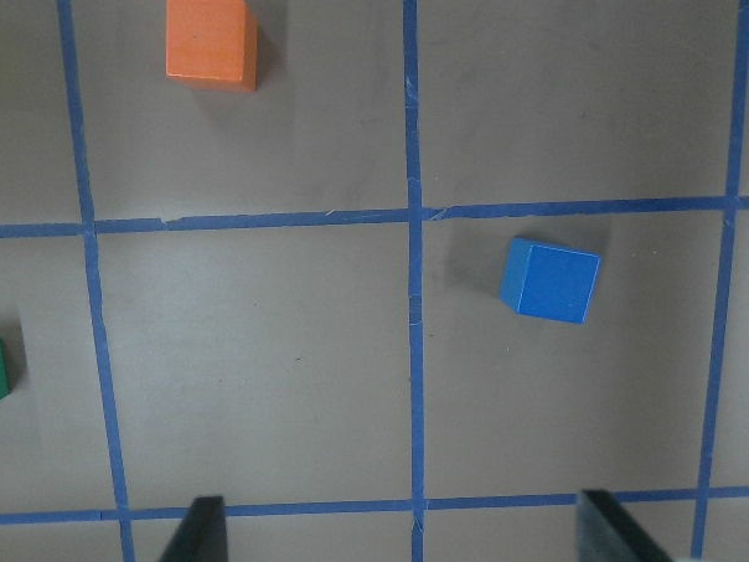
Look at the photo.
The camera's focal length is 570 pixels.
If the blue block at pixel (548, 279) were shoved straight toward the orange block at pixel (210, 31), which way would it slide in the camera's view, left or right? Left
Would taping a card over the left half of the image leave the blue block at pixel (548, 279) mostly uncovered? Yes
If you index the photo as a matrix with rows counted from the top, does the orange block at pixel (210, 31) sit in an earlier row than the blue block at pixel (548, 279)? Yes
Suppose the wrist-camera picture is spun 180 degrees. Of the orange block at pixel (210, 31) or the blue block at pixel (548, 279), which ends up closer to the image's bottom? The orange block
